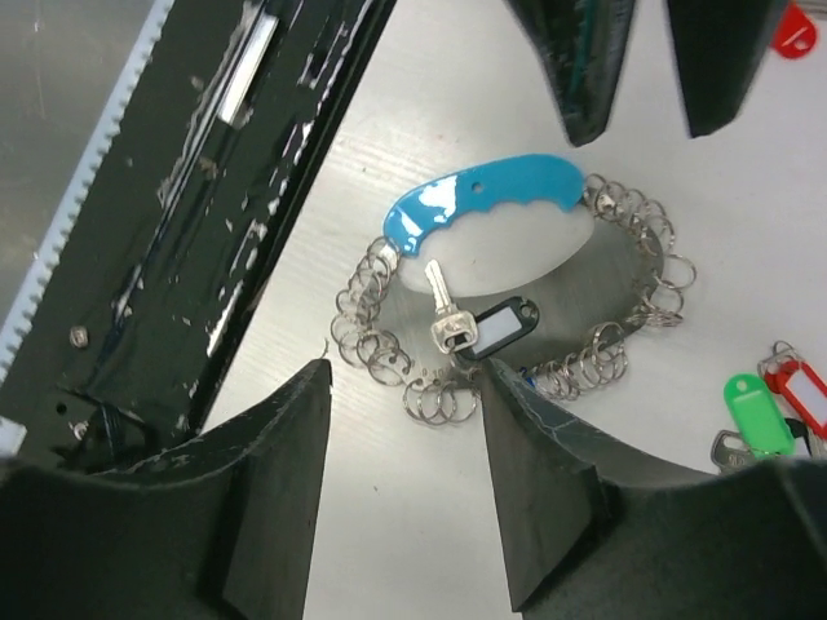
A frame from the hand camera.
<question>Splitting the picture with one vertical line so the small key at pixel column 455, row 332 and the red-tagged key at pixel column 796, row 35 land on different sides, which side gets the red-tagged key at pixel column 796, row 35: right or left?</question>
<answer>Right</answer>
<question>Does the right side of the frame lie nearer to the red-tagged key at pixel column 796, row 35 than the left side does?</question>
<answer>Yes</answer>
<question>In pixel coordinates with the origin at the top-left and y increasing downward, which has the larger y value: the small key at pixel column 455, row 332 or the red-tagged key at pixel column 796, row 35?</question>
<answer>The small key</answer>
